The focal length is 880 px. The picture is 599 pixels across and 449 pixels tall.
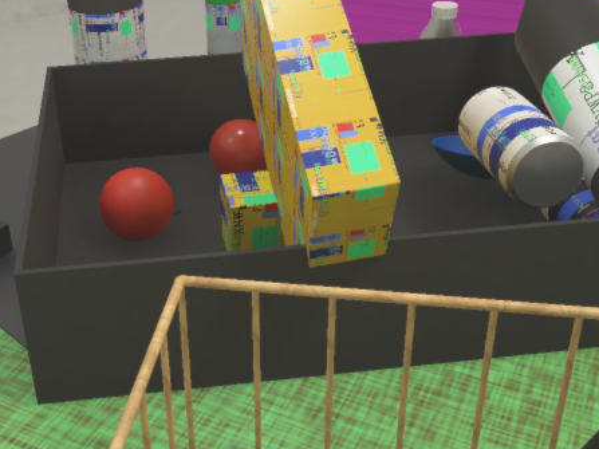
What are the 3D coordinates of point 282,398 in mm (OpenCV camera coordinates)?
(-14, 132, 675)

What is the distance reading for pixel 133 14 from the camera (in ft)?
3.249

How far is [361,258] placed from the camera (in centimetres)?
64.3

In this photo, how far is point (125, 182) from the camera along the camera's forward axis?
0.811 meters

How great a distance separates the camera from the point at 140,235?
2.701 feet

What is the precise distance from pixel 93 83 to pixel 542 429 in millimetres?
577

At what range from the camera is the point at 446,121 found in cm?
105.5

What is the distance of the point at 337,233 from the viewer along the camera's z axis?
604mm

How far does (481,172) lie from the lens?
856mm

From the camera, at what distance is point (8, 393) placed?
26.43 inches

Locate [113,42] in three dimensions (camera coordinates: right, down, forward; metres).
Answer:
(-0.213, -0.209, 0.990)

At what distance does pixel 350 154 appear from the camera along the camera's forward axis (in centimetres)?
57.3

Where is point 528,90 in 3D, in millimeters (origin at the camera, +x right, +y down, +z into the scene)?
(266, -157, 1055)
